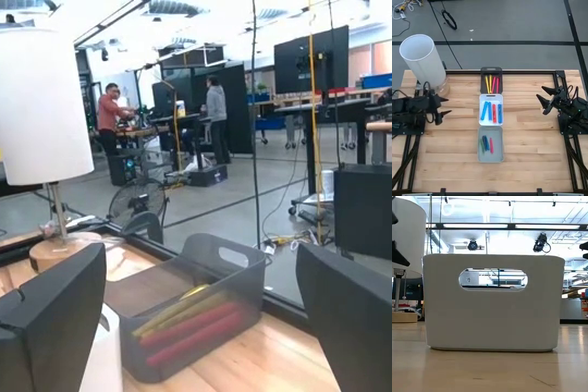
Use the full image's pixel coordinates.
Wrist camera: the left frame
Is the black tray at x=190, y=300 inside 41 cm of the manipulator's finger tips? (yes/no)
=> yes
